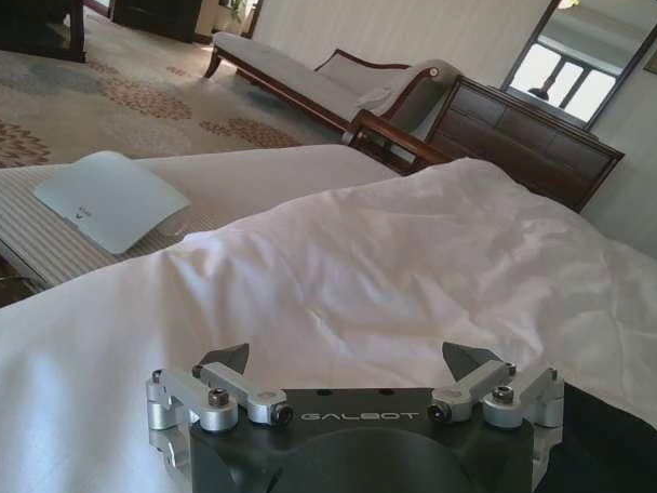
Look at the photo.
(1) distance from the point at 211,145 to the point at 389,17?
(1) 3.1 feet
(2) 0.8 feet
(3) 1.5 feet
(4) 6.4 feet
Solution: 4
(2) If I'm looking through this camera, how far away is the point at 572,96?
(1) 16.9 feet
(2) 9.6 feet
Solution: 2
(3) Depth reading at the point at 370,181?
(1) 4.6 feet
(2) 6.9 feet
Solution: 1
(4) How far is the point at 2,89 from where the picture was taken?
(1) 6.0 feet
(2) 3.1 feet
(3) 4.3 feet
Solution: 1
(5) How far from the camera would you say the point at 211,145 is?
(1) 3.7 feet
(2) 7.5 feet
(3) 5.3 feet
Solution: 2
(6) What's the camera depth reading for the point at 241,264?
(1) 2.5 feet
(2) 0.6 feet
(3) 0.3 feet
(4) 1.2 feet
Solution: 4
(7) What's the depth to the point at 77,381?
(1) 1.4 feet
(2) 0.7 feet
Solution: 2
